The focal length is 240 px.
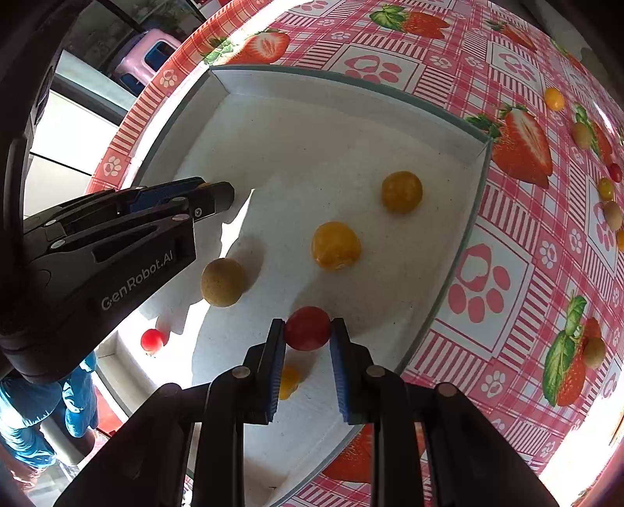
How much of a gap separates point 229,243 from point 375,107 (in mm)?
125

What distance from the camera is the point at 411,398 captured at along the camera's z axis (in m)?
0.07

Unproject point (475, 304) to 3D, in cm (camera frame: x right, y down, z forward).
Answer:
(9.8, 2.2, 11.2)

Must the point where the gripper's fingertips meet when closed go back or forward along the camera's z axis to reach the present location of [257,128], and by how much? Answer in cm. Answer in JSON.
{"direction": "forward", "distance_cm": 2.2}

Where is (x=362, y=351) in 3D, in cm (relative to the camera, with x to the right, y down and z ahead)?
(2.3, 3.4, 9.0)

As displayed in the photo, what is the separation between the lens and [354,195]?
131 mm

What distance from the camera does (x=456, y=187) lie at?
0.379 feet

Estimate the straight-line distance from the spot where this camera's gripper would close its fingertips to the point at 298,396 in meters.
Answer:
0.04

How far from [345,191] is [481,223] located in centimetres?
8.6

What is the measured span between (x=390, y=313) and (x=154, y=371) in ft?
0.62

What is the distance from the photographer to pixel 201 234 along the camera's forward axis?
0.507 feet

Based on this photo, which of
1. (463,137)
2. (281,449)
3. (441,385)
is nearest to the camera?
(441,385)

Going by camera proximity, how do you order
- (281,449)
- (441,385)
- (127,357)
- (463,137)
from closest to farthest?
(441,385)
(463,137)
(281,449)
(127,357)

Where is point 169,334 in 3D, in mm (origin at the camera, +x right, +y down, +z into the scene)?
(-103, 52, 156)

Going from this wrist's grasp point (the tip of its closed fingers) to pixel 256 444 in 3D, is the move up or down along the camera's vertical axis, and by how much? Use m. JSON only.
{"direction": "down", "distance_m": 0.091}

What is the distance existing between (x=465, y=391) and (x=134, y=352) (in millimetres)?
261

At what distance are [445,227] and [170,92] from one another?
0.25m

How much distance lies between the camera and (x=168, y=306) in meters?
0.16

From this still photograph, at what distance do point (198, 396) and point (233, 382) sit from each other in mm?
14

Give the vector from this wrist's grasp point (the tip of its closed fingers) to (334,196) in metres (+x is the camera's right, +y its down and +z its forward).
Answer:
(0.015, -0.077, 0.005)

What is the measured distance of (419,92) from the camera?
0.421ft

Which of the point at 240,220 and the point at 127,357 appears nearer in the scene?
the point at 240,220

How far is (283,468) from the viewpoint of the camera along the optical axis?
0.13 m

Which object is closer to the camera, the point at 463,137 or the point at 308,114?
the point at 463,137

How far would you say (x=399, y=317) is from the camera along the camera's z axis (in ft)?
0.40

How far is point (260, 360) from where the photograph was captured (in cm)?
8.4

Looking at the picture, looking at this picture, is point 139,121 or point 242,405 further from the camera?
point 139,121
